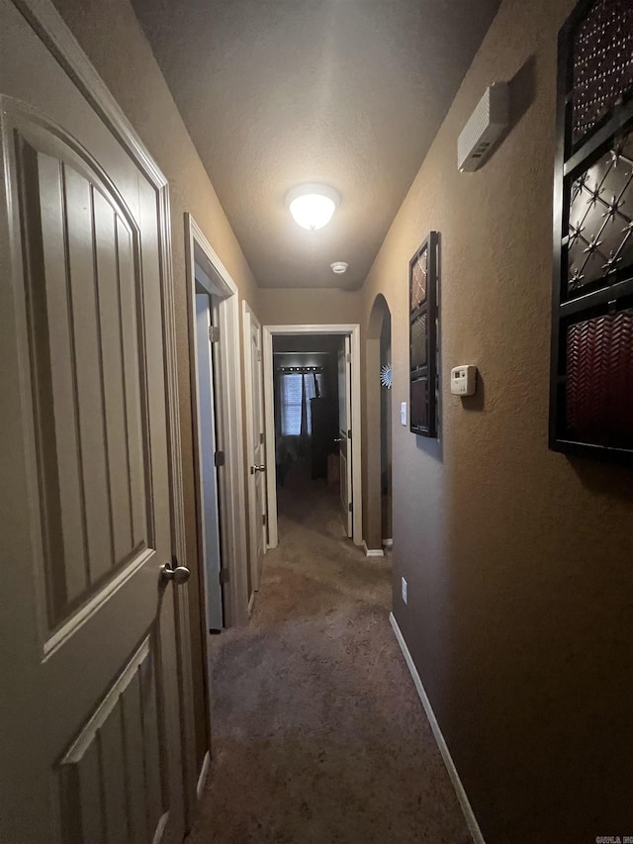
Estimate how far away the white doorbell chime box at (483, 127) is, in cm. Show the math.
Endpoints: (508, 85), (458, 170)
Real size ≈ 26.4 cm
Size in the image = √((508 - 458)² + (170 - 85)²) = 99 px
Focal length ≈ 340 px
Depth = focal length · real size / size in the image = 340 · 26.4 / 99 = 90.7 cm
